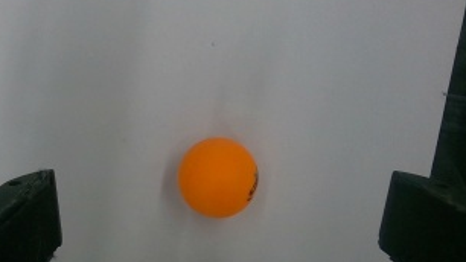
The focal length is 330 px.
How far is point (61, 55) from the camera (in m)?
0.191
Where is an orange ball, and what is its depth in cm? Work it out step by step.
Position in the image: (218, 168)
Edges: (217, 137), (217, 217)
Size in pixels = 217 - 137 = 80 px
Real size ≈ 3.8 cm
Distance = focal length · real size / size in pixels = 330 · 3.8 / 80 = 15.7 cm
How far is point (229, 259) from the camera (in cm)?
19.3
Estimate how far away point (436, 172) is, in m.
0.290
